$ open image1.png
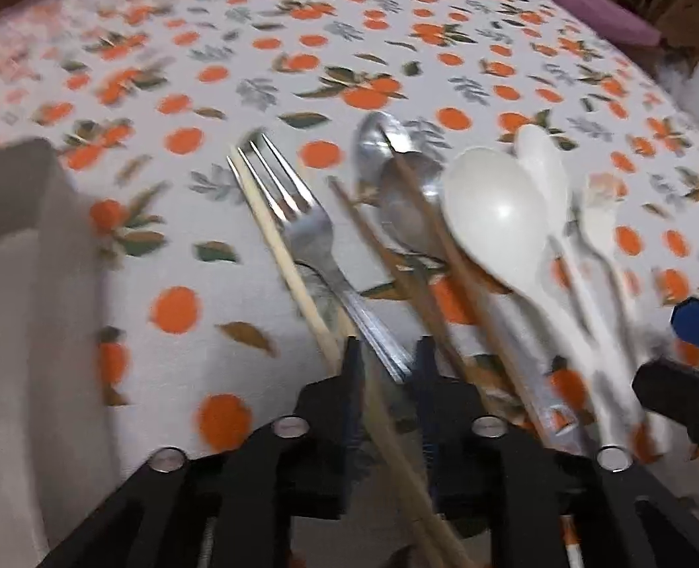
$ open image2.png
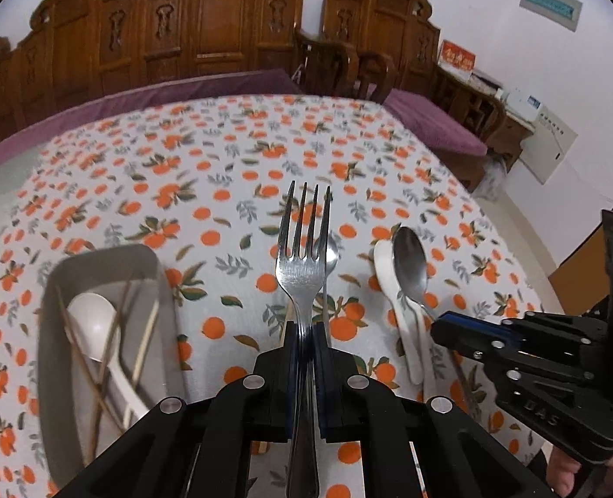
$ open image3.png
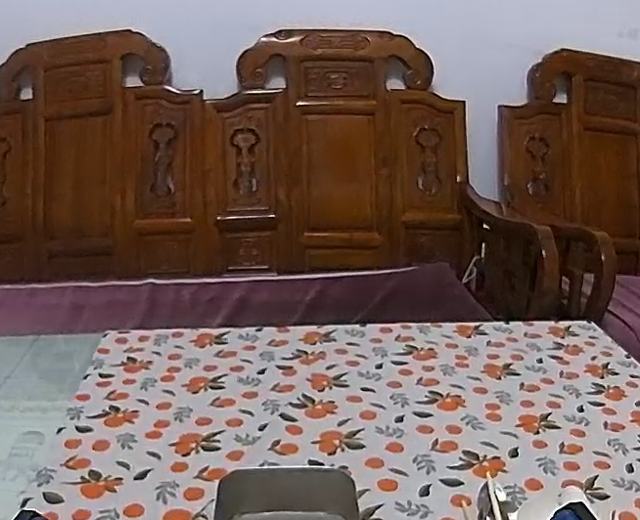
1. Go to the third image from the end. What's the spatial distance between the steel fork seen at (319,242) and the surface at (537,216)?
They're about 0.103 m apart.
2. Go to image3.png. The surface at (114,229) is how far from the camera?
Maybe 1.562 m.
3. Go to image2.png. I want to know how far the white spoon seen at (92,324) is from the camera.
Roughly 0.173 m.
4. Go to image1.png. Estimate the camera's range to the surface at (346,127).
Roughly 0.214 m from the viewpoint.
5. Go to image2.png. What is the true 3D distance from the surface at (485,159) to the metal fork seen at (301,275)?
That's roughly 1.279 m.
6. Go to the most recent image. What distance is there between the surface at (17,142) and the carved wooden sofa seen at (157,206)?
About 0.468 m apart.
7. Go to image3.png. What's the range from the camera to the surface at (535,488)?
About 0.572 m.
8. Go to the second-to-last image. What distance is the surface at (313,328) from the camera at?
Somewhere near 0.113 m.
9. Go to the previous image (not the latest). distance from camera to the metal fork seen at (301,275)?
About 0.138 m.
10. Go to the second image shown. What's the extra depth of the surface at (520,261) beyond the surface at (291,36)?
The surface at (520,261) sits 0.212 m further back.
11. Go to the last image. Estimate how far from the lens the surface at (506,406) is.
Roughly 0.734 m.
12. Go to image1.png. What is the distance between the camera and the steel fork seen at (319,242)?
The camera is 0.174 m from the steel fork seen at (319,242).
